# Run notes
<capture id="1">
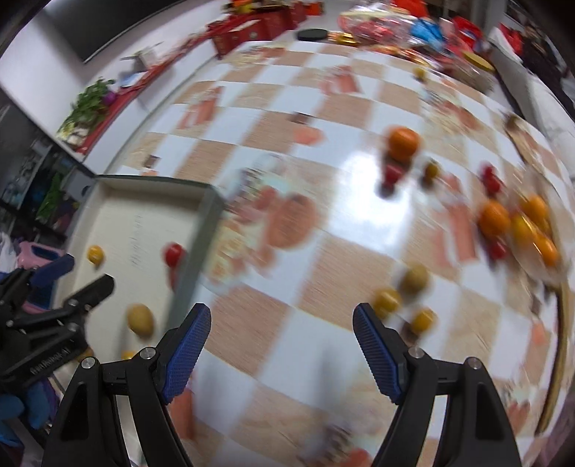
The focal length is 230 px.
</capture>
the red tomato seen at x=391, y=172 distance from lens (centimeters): 18.0
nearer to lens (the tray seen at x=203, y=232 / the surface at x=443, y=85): tray seen at x=203, y=232
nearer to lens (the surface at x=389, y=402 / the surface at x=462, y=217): surface at x=389, y=402
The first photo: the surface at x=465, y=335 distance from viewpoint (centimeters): 13.3
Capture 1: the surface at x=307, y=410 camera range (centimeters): 13.4
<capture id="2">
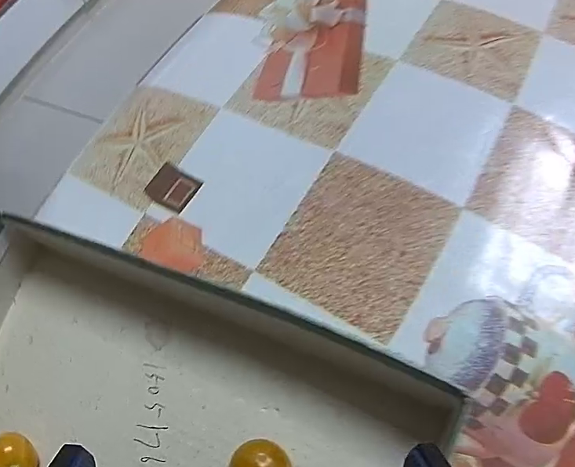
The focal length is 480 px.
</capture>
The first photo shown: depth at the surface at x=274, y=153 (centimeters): 23.0
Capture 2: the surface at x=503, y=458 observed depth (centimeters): 14.3
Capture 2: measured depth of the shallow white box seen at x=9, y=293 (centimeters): 21.0
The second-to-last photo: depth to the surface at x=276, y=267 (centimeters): 18.2
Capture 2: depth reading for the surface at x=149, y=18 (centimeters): 130.9
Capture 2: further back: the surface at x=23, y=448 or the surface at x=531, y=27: surface at x=531, y=27
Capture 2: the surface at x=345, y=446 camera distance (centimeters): 15.3
